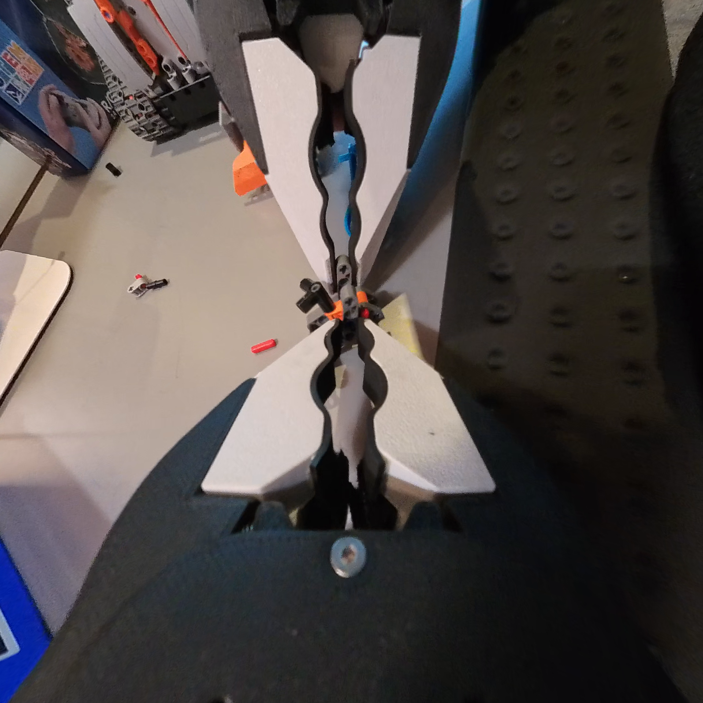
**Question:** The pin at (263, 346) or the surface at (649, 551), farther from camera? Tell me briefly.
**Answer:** Farther: the pin at (263, 346)

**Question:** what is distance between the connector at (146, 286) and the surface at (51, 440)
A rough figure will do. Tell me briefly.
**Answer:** Roughly 13 cm.

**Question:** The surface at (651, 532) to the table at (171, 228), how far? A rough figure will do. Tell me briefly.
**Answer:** approx 35 cm

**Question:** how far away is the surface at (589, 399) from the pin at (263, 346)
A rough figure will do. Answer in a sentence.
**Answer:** I get 16 cm.

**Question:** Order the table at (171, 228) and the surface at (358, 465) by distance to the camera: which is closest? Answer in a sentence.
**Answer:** The surface at (358, 465) is nearer the lens.

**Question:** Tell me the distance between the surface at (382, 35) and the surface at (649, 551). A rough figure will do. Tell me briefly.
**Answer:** approx 20 cm

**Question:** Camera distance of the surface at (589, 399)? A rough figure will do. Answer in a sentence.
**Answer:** The surface at (589, 399) sits about 11 cm away.

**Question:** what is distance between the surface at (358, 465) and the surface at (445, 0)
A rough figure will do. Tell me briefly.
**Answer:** Around 19 cm.

